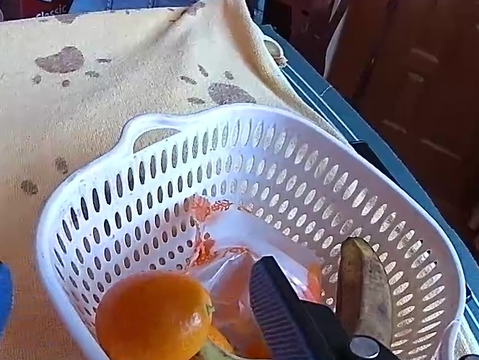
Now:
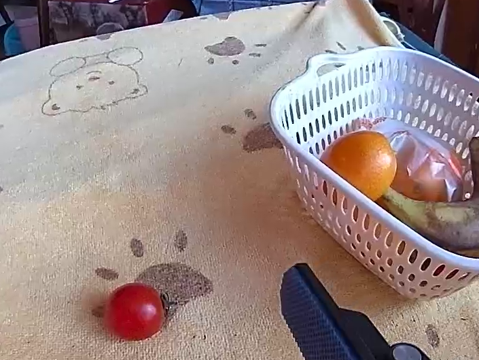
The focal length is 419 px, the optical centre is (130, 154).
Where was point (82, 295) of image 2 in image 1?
out of view
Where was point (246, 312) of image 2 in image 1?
out of view
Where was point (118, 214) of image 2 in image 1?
out of view
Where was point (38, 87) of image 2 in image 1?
out of view
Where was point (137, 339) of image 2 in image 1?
out of view
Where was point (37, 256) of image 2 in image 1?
out of view
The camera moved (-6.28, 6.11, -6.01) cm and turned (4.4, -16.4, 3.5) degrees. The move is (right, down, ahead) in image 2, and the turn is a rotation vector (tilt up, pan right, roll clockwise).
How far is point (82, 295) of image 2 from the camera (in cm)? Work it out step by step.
Match in image 1: out of view, so can't triangulate
Depth by eye ≈ 22.8 cm
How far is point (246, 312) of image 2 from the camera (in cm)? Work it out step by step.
Match in image 1: out of view, so can't triangulate
Depth by eye ≈ 20.4 cm
